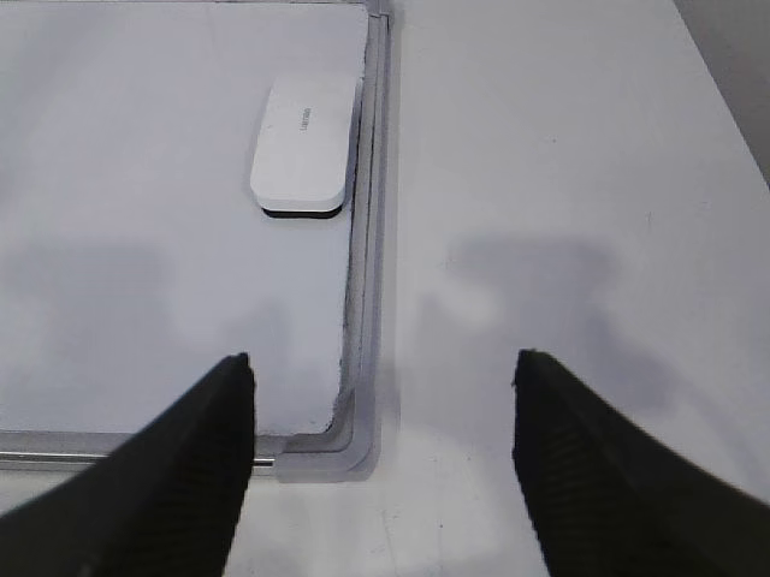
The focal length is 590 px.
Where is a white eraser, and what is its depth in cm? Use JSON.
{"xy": [303, 143], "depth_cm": 38.7}
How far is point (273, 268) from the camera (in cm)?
36.5
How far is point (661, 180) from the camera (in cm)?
41.7
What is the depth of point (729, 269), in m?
0.372
